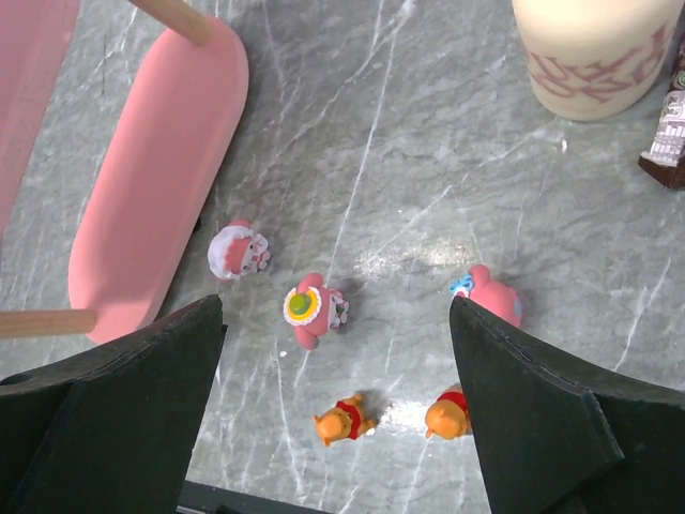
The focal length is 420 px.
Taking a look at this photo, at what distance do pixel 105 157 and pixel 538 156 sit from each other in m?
0.496

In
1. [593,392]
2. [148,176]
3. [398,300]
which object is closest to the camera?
[593,392]

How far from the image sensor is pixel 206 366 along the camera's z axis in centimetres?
13.2

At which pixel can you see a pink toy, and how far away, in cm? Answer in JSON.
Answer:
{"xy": [310, 308], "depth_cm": 32.1}

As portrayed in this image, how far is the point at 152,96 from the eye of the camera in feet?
1.595

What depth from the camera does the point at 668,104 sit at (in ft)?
0.822

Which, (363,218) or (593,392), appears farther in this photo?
(363,218)

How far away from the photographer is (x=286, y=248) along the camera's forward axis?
1.330 feet

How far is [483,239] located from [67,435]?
0.290m

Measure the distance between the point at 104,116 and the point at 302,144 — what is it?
35.6 cm

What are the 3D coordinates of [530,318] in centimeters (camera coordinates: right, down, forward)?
(12.6, 4.5, 29.5)

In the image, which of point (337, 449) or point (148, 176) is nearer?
point (337, 449)

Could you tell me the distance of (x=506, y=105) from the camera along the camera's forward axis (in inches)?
12.47

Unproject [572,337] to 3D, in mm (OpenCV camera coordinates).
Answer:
(149, 56, 281)

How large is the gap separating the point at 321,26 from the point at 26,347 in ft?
2.064

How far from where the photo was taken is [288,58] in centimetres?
42.7

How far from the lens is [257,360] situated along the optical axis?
16.15 inches

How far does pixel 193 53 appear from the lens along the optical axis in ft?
1.504
